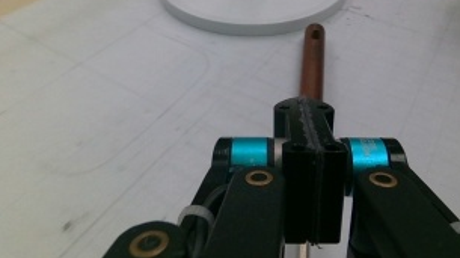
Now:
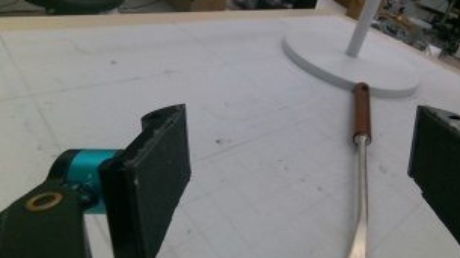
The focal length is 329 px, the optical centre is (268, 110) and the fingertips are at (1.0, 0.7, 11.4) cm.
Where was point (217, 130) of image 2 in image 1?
[66, 203]
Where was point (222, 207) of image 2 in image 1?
out of view
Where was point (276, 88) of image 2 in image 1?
[154, 77]
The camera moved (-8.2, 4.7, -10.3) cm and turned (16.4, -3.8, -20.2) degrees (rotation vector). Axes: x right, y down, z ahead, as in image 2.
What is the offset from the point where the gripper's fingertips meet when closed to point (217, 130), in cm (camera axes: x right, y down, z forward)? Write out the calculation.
In image 1: (66, 203)
Lens distortion: small
With the camera's turn undone = (66, 203) rotated by (-16.4, 3.8, 20.2) degrees = (40, 227)
Shift in x = 40 − 217 = -177 px
Pixels from centre = 40 − 268 = -228 px
Depth = (focal length × move right − pixels from centre × move ahead) ÷ shift = (329 × (-8.2) − (-228) × (-10.3)) ÷ (-177) = (-2697.8 − 2348.4) ÷ (-177) = -5046.2 ÷ (-177) = 28.5 cm
Right of the camera = (x − centre x) × depth ÷ focal length = (217 − 268) × 28.5 ÷ 329 = -4.4 cm
Down from the camera = (y − centre y) × depth ÷ focal length = (130 − 110) × 28.5 ÷ 329 = 1.7 cm
Offset = (right, down, depth) − fingertips = (-4.4, 1.7, 28.5) − (1.0, 0.7, 11.4) = (-5.4, 1.0, 17.1) cm
If I closed now, would that point be between the fingertips? no
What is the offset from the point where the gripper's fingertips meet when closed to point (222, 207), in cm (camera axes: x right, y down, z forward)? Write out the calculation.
In image 1: out of view, so can't triangulate
Depth ≈ 21.6 cm
Right of the camera = (x − centre x) × depth ÷ focal length = (222 − 268) × 21.6 ÷ 329 = -3.0 cm
Down from the camera = (y − centre y) × depth ÷ focal length = (207 − 110) × 21.6 ÷ 329 = 6.4 cm
Offset = (right, down, depth) − fingertips = (-3.0, 6.4, 21.6) − (1.0, 0.7, 11.4) = (-4.0, 5.7, 10.2) cm
If I closed now, would that point be between the fingertips? no
